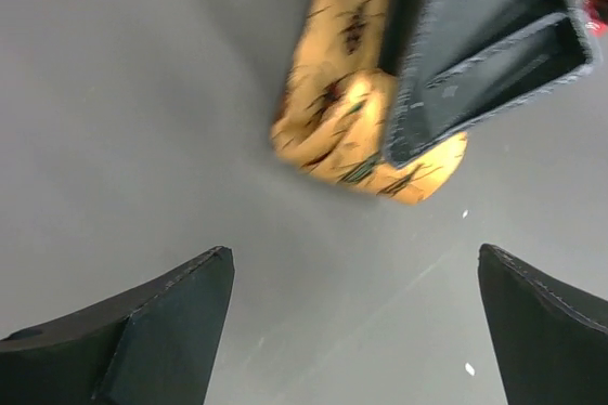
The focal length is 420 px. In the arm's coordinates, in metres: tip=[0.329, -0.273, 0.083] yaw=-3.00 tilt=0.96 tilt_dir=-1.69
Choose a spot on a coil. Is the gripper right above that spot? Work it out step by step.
Coil: pixel (335, 126)
Where the gripper would land: (309, 246)
Error right in the picture ≈ -0.001 m
Error up in the picture ≈ 0.051 m
Picture right, in the arm's axes = (cos(yaw), sin(yaw)) = (cos(-3.00), sin(-3.00)) = (-0.990, -0.141)
Picture up, in the arm's axes = (-sin(yaw), cos(yaw)) = (0.141, -0.990)
Move = error right × picture right + error up × picture up = -0.001 × (-0.990, -0.141) + 0.051 × (0.141, -0.990) = (0.008, -0.050) m
Target = tip + move = (0.329, -0.273) + (0.008, -0.050) = (0.337, -0.323) m
Length of the move = √(0.008² + (-0.050)²) = 0.051 m
Lined up (within 0.02 m)? 0.051 ≥ 0.02, so no
